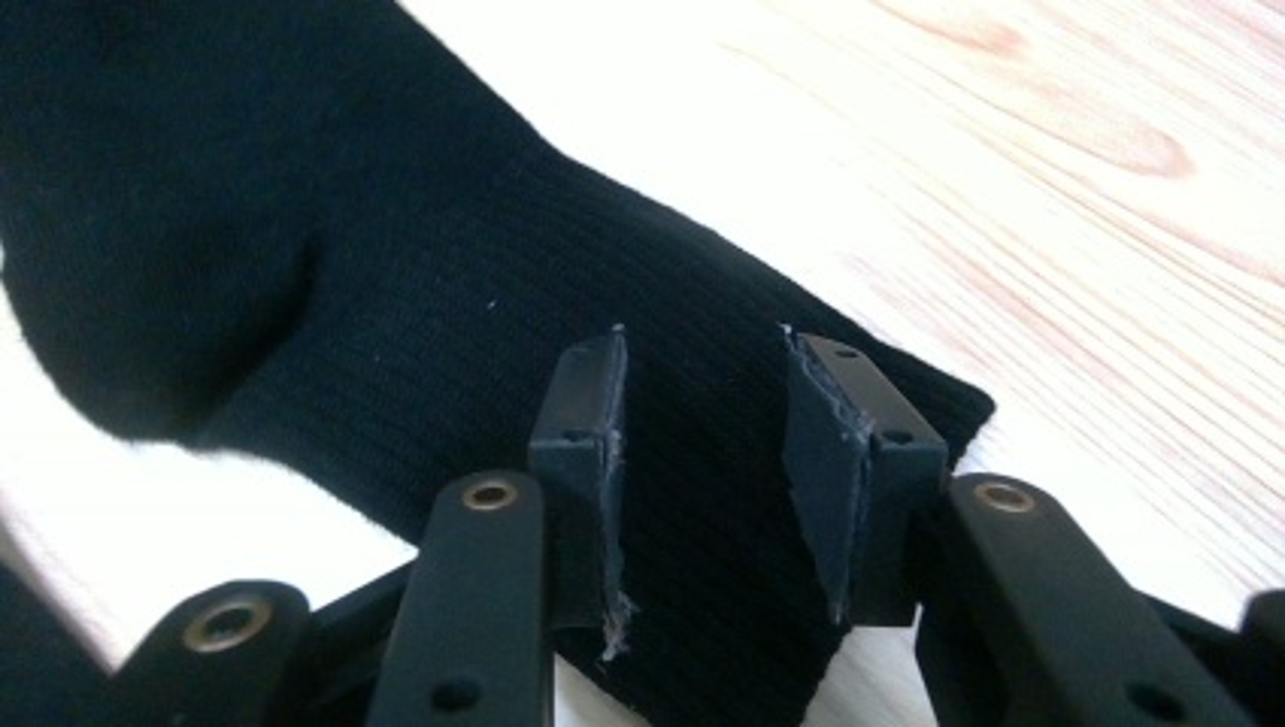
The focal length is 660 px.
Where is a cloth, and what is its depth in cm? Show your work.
Location: (319, 255)
Edges: (325, 482), (539, 136)
Apparent size = √((539 − 325)² + (482 − 136)²) = 407 px
Actual size ≈ 6.8 cm
Depth = focal length × actual size ÷ apparent size = 660 × 6.8 ÷ 407 = 11.0 cm
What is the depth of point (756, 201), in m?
0.13
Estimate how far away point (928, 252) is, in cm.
12.5
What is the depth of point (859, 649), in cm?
9.6
